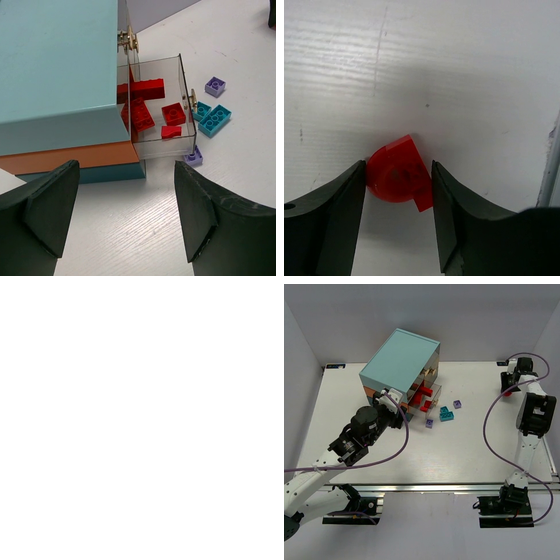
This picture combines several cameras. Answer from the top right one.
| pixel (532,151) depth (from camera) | 16.5 centimetres |
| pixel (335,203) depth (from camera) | 8.2 centimetres |
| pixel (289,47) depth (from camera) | 12.8 centimetres |
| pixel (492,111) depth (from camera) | 15.4 centimetres |
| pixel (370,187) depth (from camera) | 14.3 centimetres |
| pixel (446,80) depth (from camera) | 14.5 centimetres |
